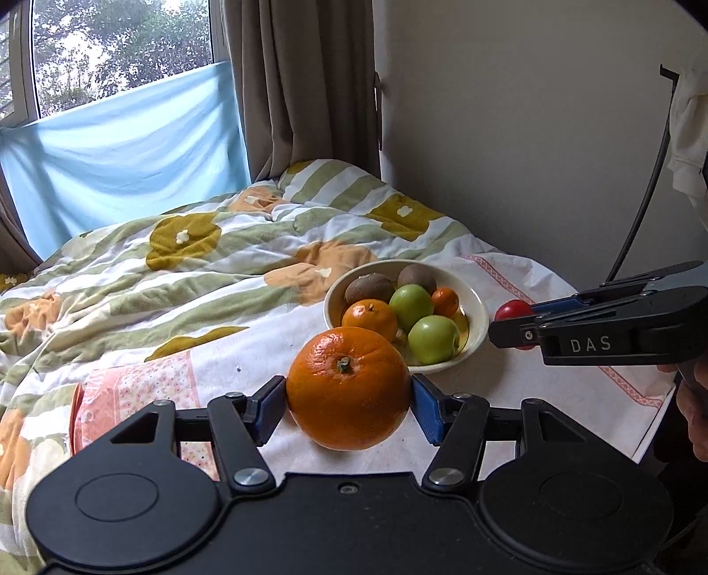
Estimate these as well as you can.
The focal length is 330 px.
Which is the far one, the bowl near (480, 309) or the large orange near (349, 389)?
Between the large orange near (349, 389) and the bowl near (480, 309), the one that lies farther from the camera is the bowl.

How far would I have to move to get from the large orange near (349, 389) to the spot at pixel (190, 89) in a straight line in centimetres?
Measured in 3D, the distance from the large orange near (349, 389) to the spot at pixel (190, 89) is 151.5 cm.

How far does the white cloth near (274, 346) lie from the point of view of this shot in centimetres?
The camera depth at the white cloth near (274, 346) is 39.5 cm.

Ranking the spot at pixel (84, 402) and the spot at pixel (190, 89) by distance from the camera, which comes out farther?
In terms of distance to the camera, between the spot at pixel (84, 402) and the spot at pixel (190, 89) the larger belongs to the spot at pixel (190, 89).

Depth estimate for the spot at pixel (598, 290), please. (in centimetres)
The spot at pixel (598, 290) appears at a camera distance of 17.0 cm.

